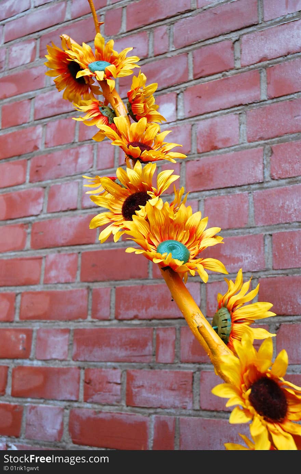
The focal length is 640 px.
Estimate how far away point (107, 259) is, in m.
1.968
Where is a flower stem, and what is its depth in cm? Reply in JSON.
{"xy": [196, 319], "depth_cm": 115.6}
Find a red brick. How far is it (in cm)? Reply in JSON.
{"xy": [149, 302], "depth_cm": 186.2}
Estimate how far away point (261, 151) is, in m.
1.803
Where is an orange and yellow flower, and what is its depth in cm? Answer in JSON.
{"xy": [175, 239], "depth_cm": 122.4}
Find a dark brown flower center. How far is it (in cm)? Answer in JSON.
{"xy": [269, 400], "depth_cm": 102.9}
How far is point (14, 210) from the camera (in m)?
2.201
